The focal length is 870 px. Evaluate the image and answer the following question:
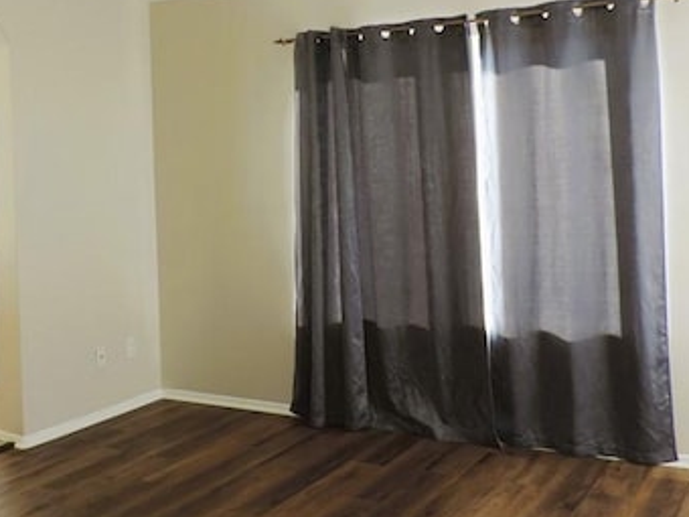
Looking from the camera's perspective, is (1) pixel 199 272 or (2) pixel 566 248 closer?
(2) pixel 566 248

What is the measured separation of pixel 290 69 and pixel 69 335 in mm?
1914

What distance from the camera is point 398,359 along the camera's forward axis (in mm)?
4631

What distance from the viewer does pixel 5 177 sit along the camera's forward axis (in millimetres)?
4276

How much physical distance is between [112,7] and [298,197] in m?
1.63

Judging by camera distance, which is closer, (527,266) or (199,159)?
(527,266)

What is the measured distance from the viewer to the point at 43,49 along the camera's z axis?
4401 mm

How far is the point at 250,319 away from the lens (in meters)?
5.10

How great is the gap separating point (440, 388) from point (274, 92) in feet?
6.08

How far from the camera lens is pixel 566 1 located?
4090mm

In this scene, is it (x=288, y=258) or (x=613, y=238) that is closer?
(x=613, y=238)

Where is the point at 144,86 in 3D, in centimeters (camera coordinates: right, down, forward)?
(-124, -107, 521)

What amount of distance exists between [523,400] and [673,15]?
190 cm

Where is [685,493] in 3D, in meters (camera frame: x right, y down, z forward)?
(1.37, 0.94, 3.82)

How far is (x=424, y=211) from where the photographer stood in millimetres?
4467

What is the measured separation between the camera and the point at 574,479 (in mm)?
3974

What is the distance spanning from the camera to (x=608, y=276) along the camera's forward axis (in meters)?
4.14

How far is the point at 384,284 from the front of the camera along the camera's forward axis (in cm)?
461

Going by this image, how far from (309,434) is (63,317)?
1.45 m

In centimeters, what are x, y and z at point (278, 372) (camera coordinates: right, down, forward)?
(-39, 64, 504)

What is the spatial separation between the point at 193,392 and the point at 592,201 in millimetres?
2611
